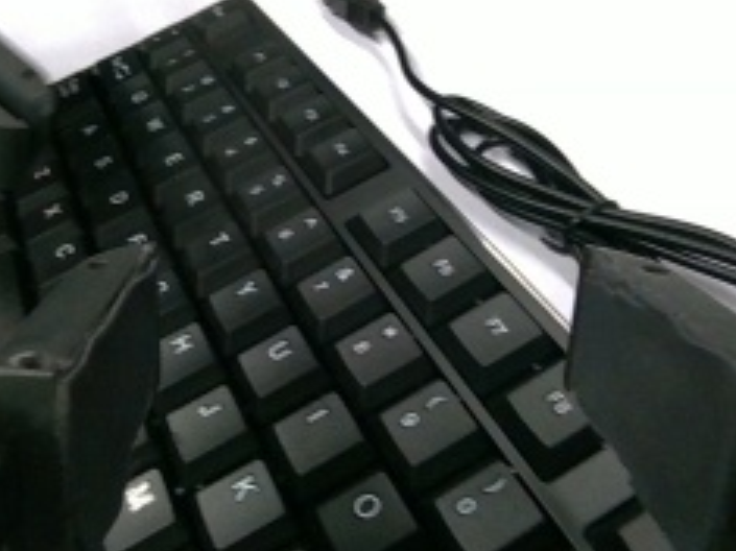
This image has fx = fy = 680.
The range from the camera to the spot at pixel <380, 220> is 0.162 m.
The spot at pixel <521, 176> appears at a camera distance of 0.177 m.
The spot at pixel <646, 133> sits 0.197 m from the camera.
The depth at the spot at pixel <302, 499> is 0.128 m.
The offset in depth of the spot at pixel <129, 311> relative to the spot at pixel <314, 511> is -0.045 m.
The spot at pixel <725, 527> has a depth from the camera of 0.071 m.
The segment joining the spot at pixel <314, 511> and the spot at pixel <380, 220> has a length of 0.068 m.
